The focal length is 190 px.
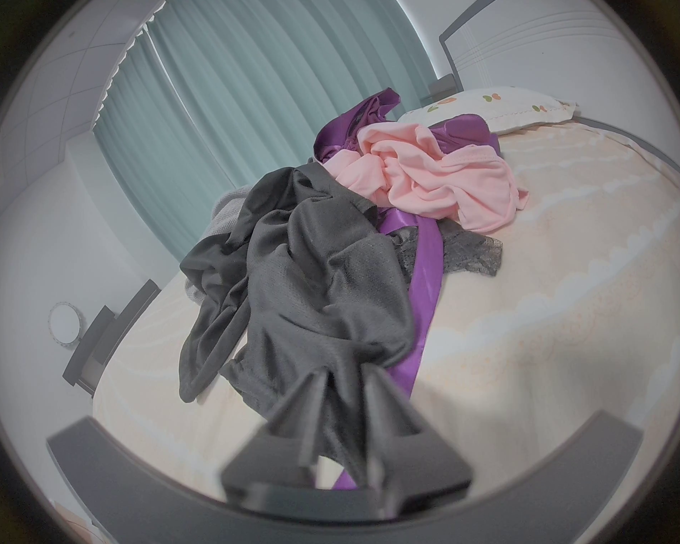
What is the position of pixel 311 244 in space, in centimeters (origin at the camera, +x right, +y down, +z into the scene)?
(-2.5, -2.4, 16.2)

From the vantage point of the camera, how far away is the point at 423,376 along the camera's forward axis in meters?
0.075

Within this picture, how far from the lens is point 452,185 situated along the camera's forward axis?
123 millimetres

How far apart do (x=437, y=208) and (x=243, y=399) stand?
21.3cm

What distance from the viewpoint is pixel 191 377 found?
133 millimetres

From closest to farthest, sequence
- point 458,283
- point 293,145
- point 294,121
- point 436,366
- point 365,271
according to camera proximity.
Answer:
point 436,366, point 458,283, point 365,271, point 294,121, point 293,145

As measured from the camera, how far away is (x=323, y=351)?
0.116 metres

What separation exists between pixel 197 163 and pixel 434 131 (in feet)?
6.396

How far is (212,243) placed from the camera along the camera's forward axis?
0.224 m

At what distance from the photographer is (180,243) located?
1.917 meters

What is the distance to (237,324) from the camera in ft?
0.549

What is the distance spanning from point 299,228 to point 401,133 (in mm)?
132

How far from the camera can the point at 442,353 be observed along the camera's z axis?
7.9cm

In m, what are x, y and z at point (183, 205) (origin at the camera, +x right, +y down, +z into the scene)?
(-1.686, -0.713, 1.556)

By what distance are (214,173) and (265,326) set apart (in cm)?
181.4

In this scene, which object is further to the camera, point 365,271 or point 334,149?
point 334,149

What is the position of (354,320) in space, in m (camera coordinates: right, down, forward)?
(0.011, 0.037, 0.137)

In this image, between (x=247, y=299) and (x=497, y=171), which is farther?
(x=247, y=299)

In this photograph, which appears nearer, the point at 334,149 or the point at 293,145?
the point at 334,149

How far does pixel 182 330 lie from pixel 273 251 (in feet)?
0.777

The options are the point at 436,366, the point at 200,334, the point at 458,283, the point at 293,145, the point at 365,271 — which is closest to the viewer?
the point at 436,366

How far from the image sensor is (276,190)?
0.228 metres

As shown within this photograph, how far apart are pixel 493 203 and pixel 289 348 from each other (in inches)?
7.40
